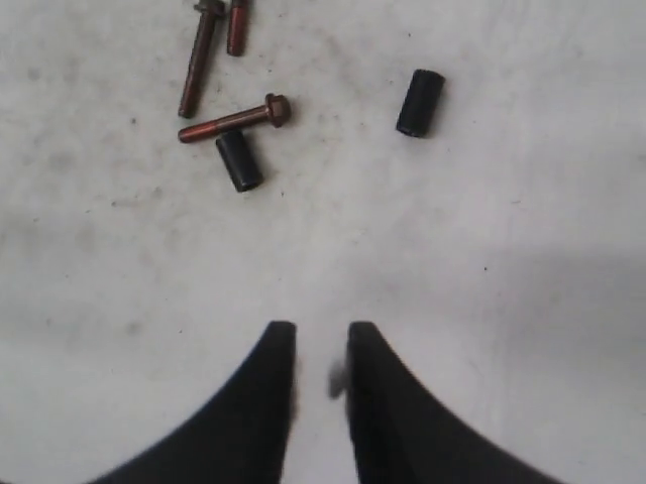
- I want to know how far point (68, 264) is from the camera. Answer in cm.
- That's 33.2 centimeters.
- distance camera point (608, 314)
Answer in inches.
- 10.0 inches from the camera.
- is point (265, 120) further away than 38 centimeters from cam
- No.
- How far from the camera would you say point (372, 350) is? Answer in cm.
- It's about 10.0 centimeters away.
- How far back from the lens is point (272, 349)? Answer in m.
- Roughly 0.099 meters from the viewpoint.
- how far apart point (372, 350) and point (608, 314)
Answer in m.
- My estimate is 0.205 meters.
